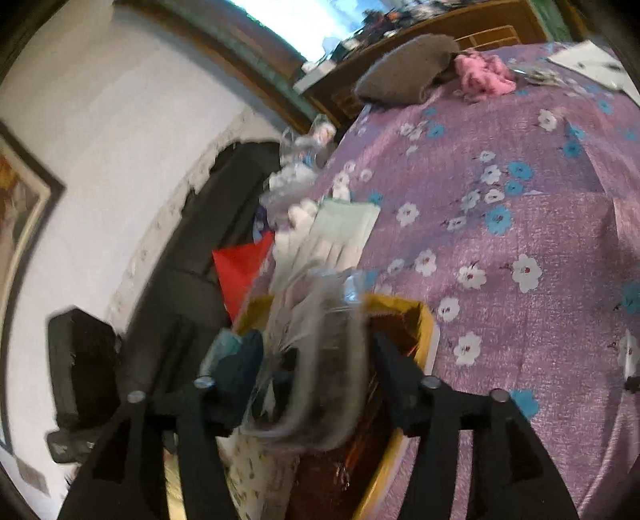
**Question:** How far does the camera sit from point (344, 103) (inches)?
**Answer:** 40.9 inches

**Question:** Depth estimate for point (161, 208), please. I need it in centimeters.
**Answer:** 108.2 centimeters

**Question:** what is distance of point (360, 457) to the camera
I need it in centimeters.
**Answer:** 9.2 centimeters

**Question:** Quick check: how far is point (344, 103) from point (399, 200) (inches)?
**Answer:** 44.3 inches

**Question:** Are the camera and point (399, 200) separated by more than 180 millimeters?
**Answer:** yes

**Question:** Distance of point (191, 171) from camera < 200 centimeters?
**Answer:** yes

